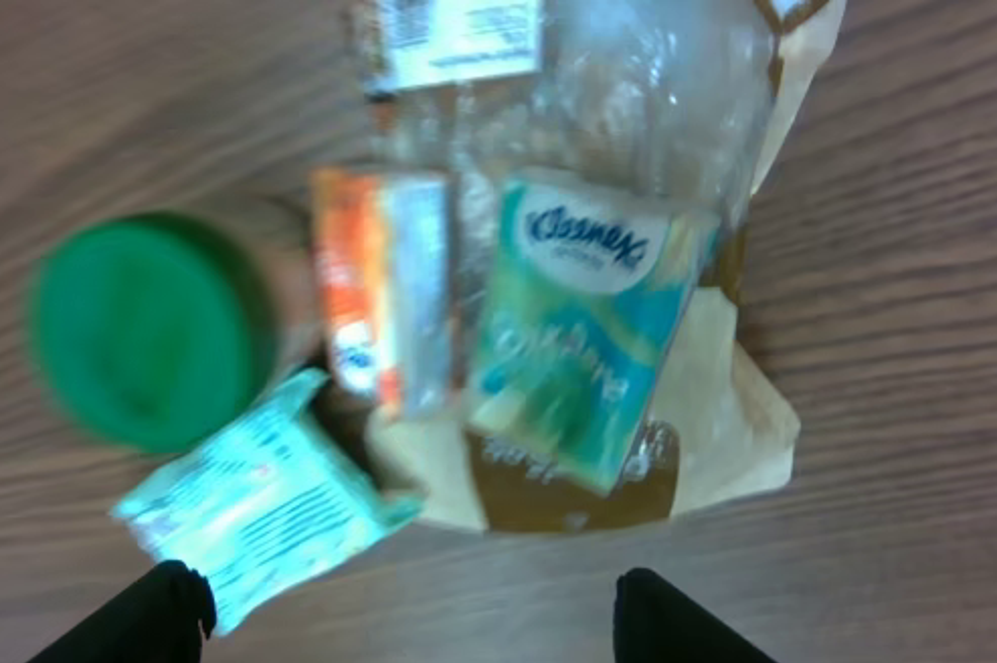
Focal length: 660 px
The gripper's remaining advance to be level with the green-lidded jar @ (174,316) is 8.9 centimetres.
In its own frame, the gripper should go toward the green-lidded jar @ (174,316) by 6.5 centimetres left and 1.1 centimetres up.
For the jaws to reach the pale green printed pouch @ (601,249), they need to travel 4.2 centimetres right, 3.1 centimetres up and 8.1 centimetres forward.
